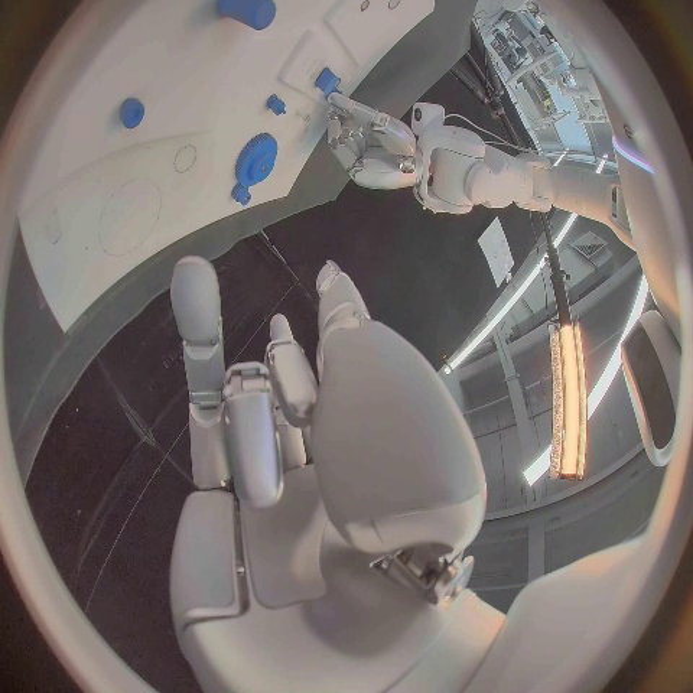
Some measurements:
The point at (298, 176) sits 33.0 cm from the camera.
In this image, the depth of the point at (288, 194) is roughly 36.0 cm.
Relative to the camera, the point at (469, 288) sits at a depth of 100.7 cm.
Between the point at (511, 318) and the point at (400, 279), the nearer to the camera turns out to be the point at (400, 279).
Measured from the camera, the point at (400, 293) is 102.5 cm away.
